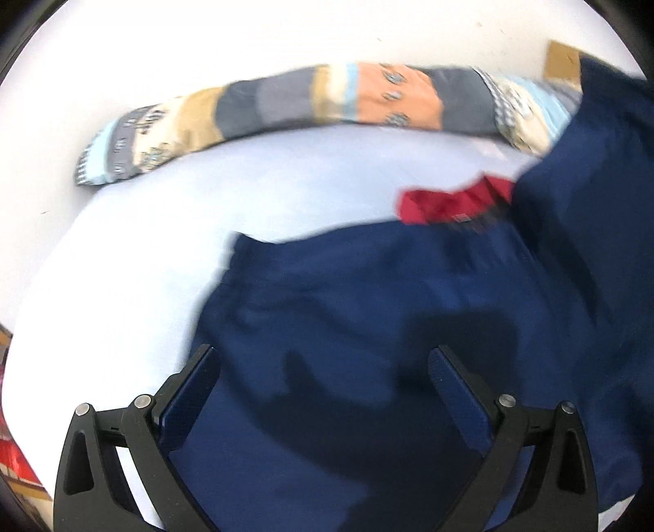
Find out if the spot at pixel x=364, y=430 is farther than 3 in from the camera yes
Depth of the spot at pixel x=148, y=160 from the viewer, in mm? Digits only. 492
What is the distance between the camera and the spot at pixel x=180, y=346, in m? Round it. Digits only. 0.22
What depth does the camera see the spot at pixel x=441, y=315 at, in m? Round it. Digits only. 0.18
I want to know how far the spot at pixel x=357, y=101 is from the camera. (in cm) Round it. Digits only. 41
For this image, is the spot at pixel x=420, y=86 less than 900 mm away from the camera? yes
